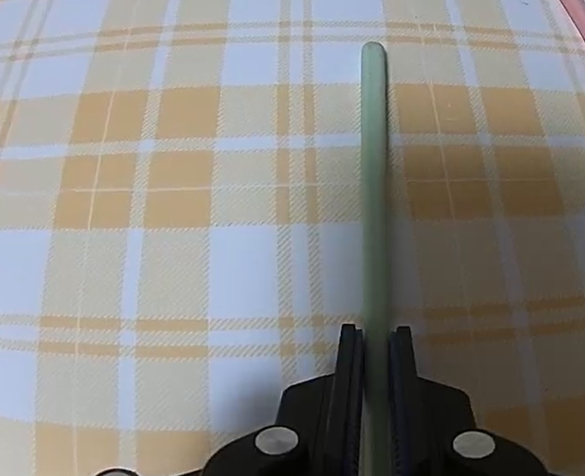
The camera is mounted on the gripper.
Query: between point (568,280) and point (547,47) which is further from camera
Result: point (547,47)
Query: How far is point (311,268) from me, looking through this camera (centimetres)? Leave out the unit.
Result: 13.9
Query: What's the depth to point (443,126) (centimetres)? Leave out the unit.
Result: 15.7
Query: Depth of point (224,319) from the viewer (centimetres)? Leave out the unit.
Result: 13.4
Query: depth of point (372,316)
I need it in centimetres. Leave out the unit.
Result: 13.4
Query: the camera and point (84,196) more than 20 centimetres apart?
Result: No
